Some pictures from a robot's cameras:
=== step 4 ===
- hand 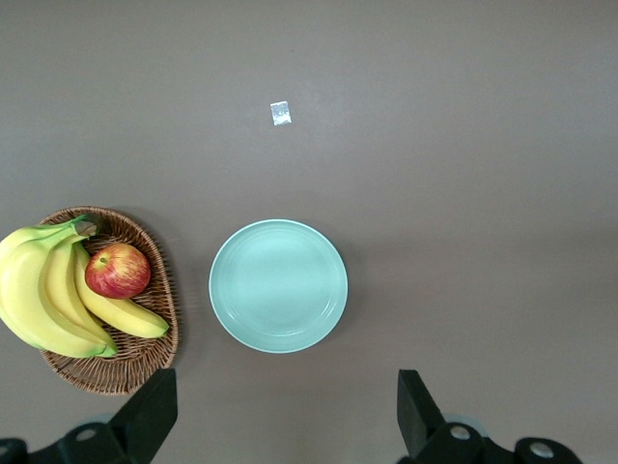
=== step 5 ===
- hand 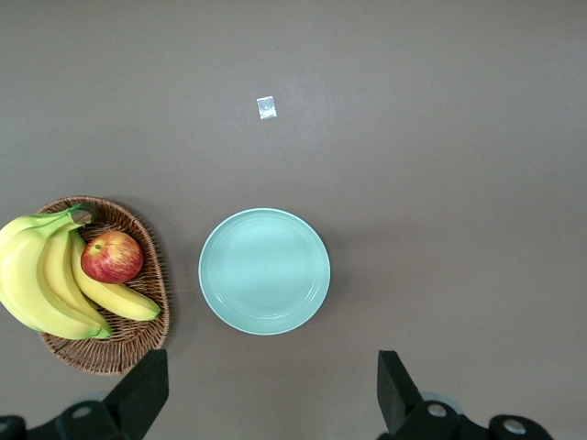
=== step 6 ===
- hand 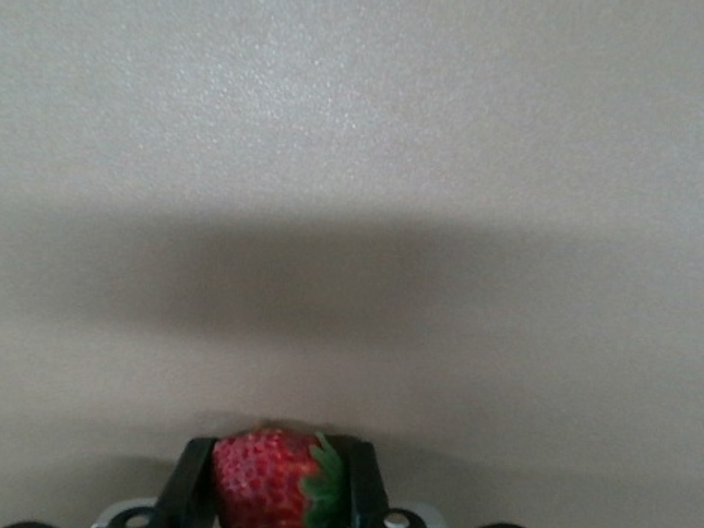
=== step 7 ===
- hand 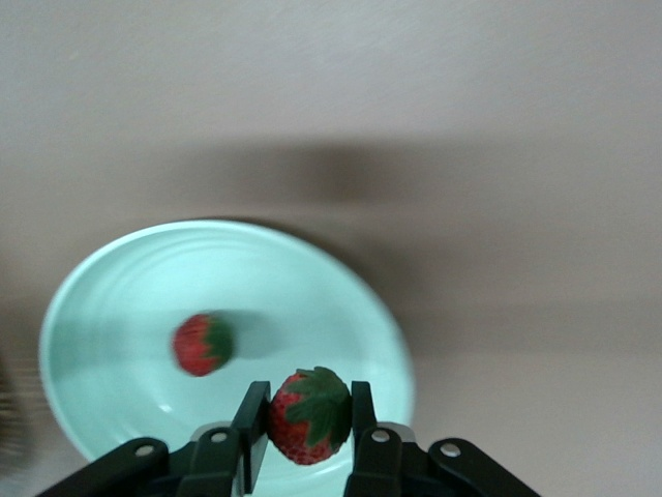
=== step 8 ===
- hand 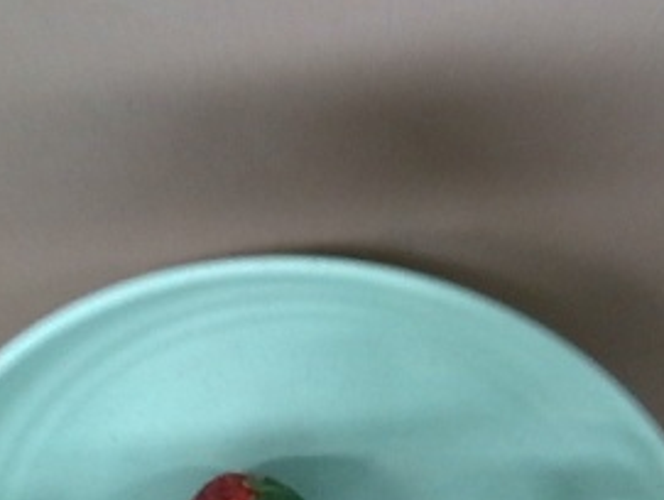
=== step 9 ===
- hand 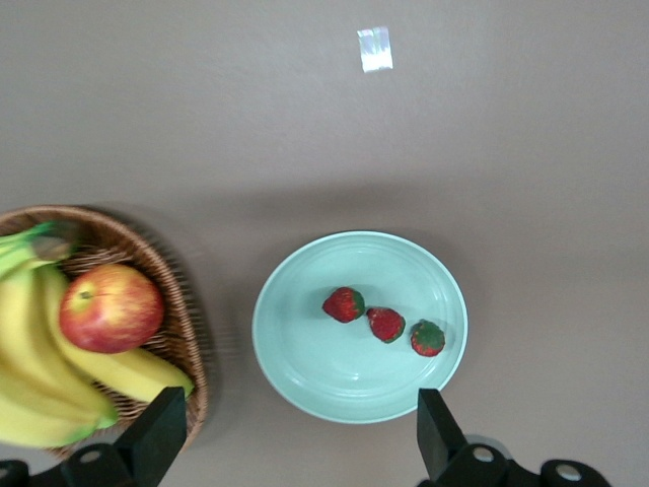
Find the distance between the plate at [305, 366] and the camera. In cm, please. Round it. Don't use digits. thirty-nine centimetres
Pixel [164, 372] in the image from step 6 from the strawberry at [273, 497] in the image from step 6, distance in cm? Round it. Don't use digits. four centimetres
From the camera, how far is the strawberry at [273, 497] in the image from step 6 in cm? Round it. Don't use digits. thirteen centimetres
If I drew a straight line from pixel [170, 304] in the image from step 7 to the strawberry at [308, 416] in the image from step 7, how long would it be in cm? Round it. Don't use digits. twelve centimetres
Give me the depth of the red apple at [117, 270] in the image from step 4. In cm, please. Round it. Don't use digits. forty-eight centimetres
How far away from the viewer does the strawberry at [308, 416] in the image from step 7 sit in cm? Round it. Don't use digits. thirteen centimetres
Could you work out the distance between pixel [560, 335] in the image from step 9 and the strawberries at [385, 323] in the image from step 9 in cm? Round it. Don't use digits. eighteen centimetres
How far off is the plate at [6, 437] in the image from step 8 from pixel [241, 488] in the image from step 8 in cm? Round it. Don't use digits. six centimetres
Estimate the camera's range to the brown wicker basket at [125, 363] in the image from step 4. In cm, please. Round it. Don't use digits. fifty-six centimetres
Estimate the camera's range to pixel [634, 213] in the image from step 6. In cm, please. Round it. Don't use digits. fifteen centimetres
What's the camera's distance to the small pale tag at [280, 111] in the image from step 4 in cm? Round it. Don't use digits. fifty-two centimetres
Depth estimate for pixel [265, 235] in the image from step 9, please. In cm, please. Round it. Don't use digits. thirty-six centimetres
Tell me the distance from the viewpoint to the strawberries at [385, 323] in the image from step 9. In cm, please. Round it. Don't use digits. thirty-five centimetres
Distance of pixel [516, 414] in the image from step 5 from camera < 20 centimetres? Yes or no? no
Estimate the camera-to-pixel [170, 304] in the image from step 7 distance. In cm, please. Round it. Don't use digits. twenty-two centimetres
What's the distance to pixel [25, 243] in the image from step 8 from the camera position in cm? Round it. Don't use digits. twenty-three centimetres
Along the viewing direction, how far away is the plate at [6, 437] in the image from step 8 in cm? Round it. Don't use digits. twenty-three centimetres
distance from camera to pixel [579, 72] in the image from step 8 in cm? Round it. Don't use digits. twenty centimetres
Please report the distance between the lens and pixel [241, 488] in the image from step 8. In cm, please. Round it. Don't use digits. twenty-two centimetres
